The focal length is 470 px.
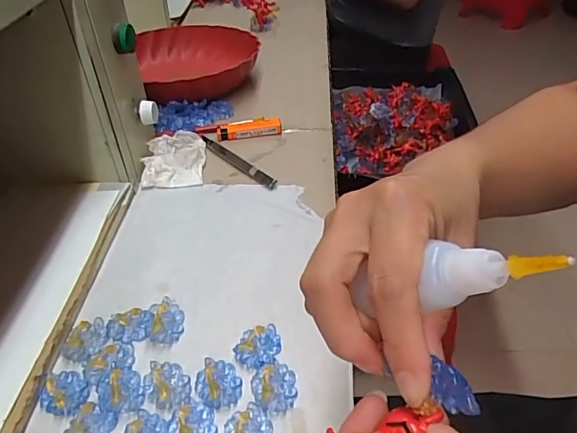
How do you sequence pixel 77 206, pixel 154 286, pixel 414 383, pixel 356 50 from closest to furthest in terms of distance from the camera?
1. pixel 414 383
2. pixel 154 286
3. pixel 77 206
4. pixel 356 50

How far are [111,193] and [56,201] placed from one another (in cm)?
6.3

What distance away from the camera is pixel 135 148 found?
20.80 inches

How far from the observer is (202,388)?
32.3 centimetres

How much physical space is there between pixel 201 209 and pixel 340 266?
12.51 inches

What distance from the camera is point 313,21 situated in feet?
3.00

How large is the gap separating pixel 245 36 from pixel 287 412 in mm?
605

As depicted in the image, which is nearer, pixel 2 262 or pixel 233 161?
pixel 2 262

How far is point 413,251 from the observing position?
17.4 cm

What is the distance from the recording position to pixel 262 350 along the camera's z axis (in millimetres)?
347

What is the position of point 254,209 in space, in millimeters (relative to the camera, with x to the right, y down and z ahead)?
(-35, -7, 473)

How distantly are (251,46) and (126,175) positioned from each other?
14.47 inches

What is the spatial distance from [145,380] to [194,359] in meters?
0.04

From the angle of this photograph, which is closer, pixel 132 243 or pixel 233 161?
pixel 132 243

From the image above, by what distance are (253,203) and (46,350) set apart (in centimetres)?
23.4

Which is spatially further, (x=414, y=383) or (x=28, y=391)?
(x=28, y=391)

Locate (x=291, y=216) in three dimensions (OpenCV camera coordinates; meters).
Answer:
(0.002, 0.000, 0.464)

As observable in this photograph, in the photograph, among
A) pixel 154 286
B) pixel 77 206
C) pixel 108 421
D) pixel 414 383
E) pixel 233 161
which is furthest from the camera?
pixel 233 161

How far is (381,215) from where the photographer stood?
18.0 cm

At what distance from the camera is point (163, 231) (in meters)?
0.45

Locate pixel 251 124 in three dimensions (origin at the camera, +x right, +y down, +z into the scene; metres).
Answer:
(-0.046, -0.114, 0.578)

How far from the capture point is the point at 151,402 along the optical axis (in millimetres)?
320

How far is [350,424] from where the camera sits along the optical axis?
177 millimetres
